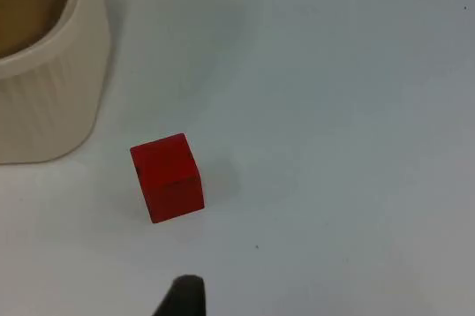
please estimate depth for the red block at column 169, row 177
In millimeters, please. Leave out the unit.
438
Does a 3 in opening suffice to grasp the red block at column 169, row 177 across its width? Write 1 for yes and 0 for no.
1
